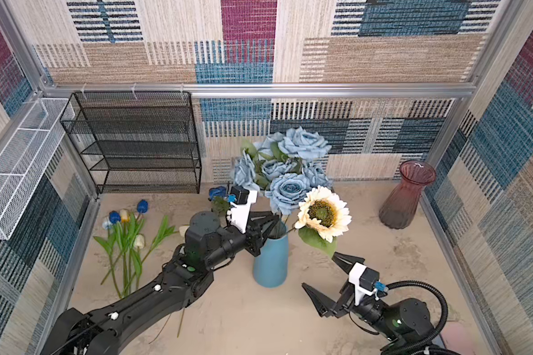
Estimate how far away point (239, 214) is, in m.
0.69
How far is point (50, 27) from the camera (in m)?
0.84
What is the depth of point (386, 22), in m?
0.86
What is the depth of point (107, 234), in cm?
108.1
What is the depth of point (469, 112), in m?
1.03
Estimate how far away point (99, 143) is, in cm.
109.8
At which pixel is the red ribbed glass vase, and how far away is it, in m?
(398, 209), 1.050 m
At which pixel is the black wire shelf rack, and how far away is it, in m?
(127, 142), 1.122 m
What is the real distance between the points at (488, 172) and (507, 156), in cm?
7.9
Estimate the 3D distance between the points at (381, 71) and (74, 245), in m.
1.09
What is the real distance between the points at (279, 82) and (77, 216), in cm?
79.6
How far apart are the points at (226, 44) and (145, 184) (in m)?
0.58
